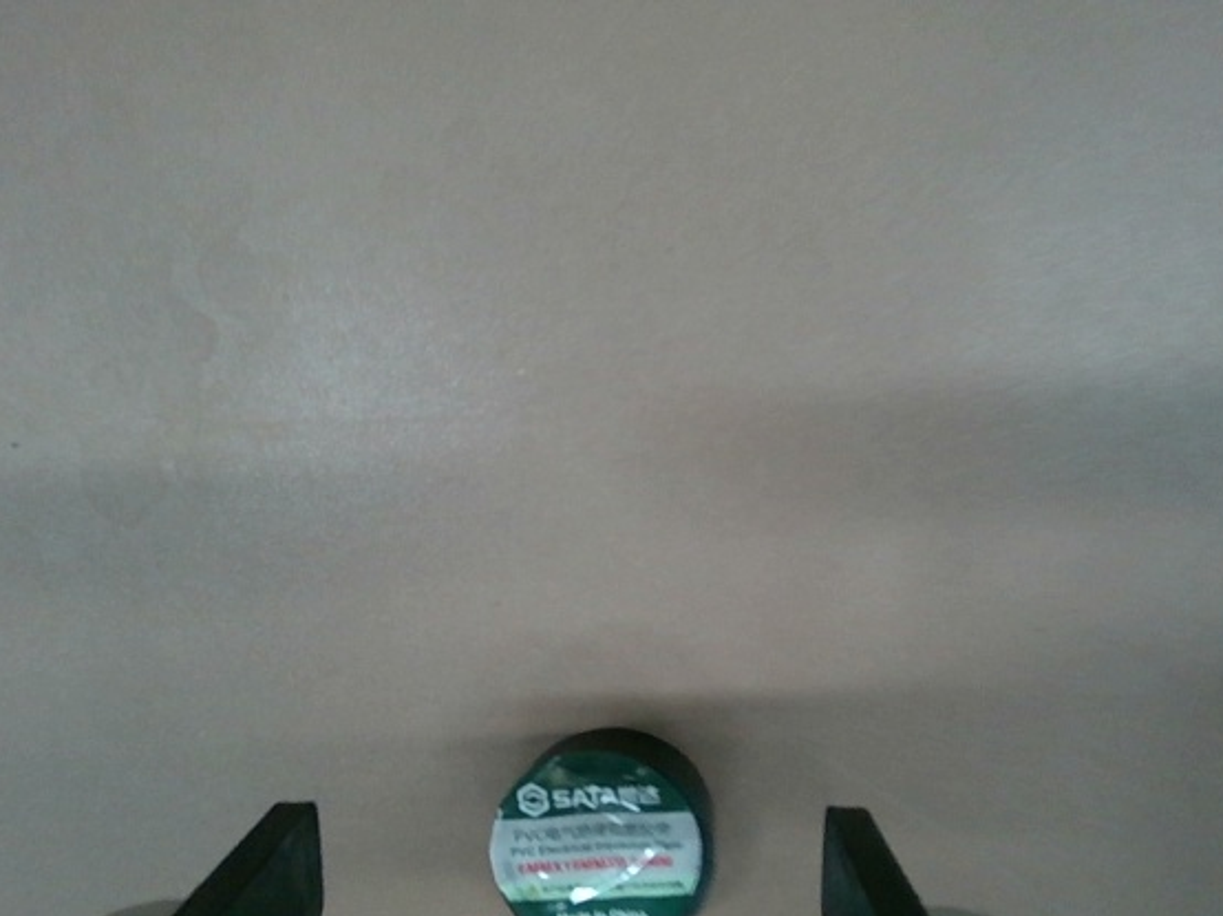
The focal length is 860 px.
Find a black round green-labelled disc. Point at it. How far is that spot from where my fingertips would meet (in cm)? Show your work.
Where the fingertips would meet: at (571, 862), depth ≈ 16.4 cm
Black round green-labelled disc: at (603, 842), depth ≈ 19.8 cm
Forward = object depth − fingertip depth = 19.8 − 16.4 = 3.4 cm
Right of the fingertips ≈ 0.5 cm
Down from the fingertips ≈ 0.8 cm
Total distance = √(forward² + right² + down²) = √(3.4² + 0.5² + 0.8²) = 3.5 cm
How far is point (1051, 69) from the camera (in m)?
0.181
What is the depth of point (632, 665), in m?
0.210
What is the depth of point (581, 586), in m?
0.208
